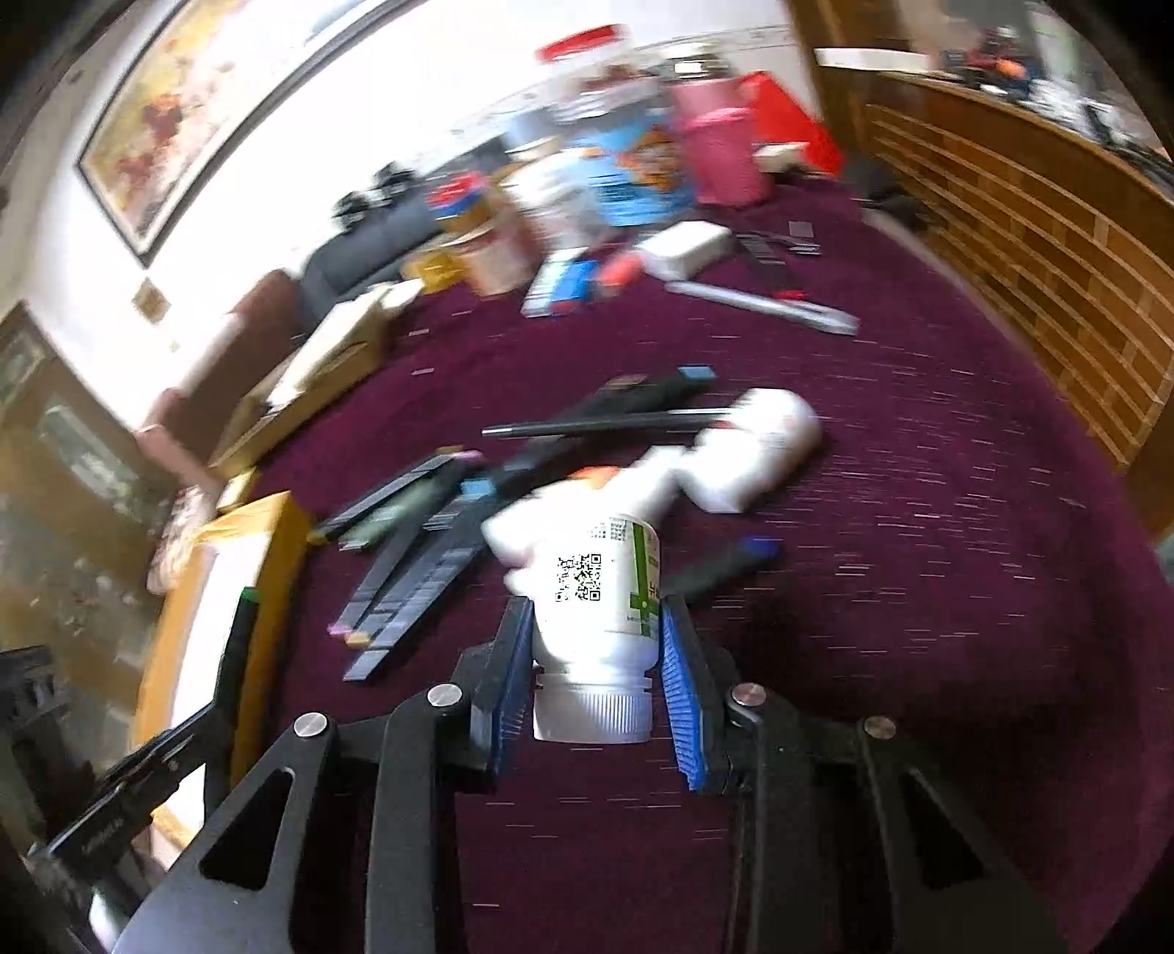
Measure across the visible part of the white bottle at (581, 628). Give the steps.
Real size: about 3.0 cm
Opposite edges: (537, 628), (659, 628)
Apparent size = 659 - 537 = 122 px
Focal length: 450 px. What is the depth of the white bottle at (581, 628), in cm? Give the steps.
Depth = focal length * real size / apparent size = 450 * 3.0 / 122 = 11.1 cm
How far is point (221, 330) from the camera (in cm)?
115.7
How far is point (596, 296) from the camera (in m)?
0.363
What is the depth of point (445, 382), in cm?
38.3
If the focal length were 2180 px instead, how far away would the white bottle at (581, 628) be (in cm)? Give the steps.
Depth = focal length * real size / apparent size = 2180 * 3.0 / 122 = 53.6 cm
